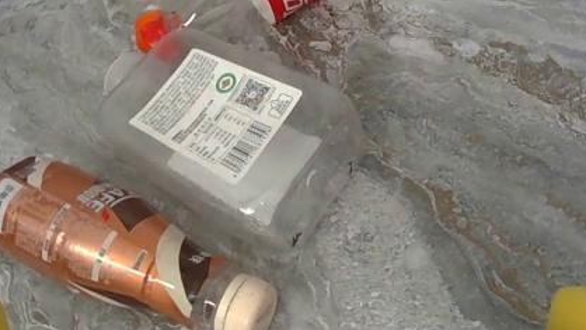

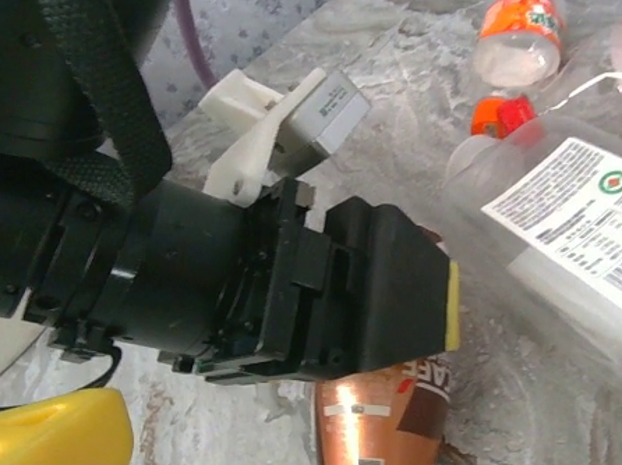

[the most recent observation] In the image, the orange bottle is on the right.
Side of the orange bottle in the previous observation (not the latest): left.
